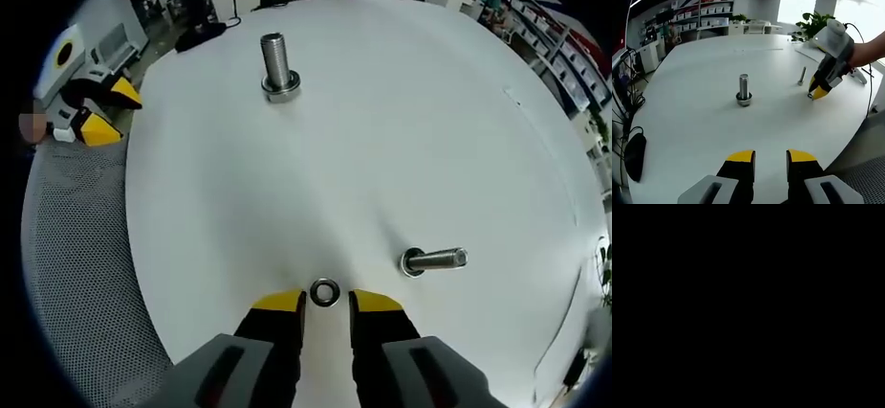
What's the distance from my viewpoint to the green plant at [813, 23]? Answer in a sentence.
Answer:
The distance from the camera to the green plant at [813, 23] comes out to 27.1 inches.
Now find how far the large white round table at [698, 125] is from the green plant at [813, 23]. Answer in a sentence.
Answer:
The green plant at [813, 23] and the large white round table at [698, 125] are 42.0 inches apart.
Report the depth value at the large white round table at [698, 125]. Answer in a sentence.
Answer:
The image puts the large white round table at [698, 125] at a depth of 8.5 inches.
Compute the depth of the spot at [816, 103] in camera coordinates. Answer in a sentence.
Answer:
The camera is separated from the spot at [816, 103] by 10.3 inches.
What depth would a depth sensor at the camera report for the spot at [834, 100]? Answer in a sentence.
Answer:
From the look of it, the spot at [834, 100] is 10.8 inches from the camera.
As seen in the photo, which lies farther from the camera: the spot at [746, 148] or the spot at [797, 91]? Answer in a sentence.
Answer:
As for the spot at [746, 148] and the spot at [797, 91], the farther away is the spot at [797, 91].
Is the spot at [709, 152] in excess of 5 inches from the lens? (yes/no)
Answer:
Yes.
